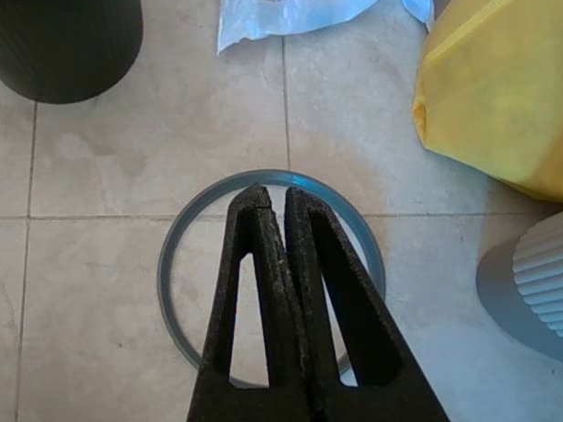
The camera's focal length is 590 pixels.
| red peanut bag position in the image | Not in this picture |
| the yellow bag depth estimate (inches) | 22.5 |
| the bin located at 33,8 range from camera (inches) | 18.8 |
